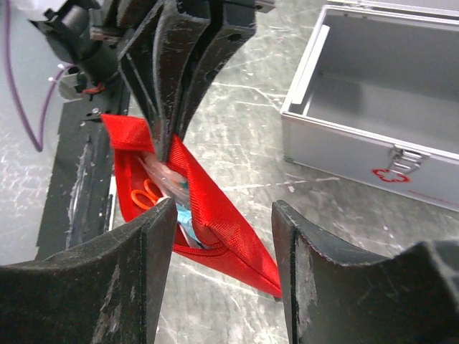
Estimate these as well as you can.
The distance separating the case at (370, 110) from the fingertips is 12.9 in.
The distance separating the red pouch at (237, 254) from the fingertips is 1.4 in.
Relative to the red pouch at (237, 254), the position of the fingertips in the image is higher.
